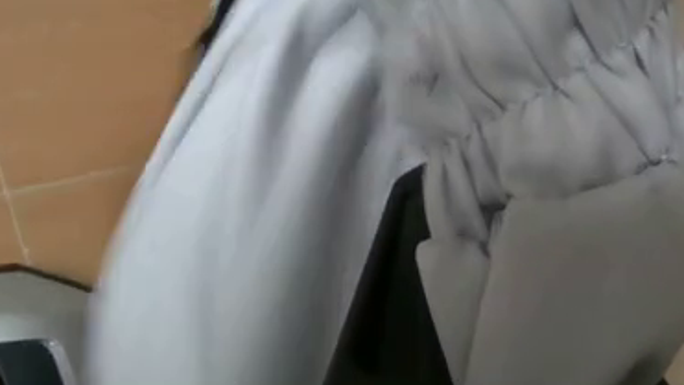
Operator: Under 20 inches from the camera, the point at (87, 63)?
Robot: No.
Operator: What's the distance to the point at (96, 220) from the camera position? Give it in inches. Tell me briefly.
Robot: 40.1 inches from the camera.
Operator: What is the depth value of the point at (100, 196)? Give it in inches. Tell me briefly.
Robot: Maybe 40.7 inches.
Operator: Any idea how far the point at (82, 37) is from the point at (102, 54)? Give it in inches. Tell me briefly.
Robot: About 1.8 inches, straight-line.
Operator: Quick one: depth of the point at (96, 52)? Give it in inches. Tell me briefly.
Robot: It's roughly 43.9 inches from the lens.
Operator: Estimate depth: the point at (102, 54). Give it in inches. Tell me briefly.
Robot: Estimated at 43.9 inches.
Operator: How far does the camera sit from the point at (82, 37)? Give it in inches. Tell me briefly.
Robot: About 44.1 inches.
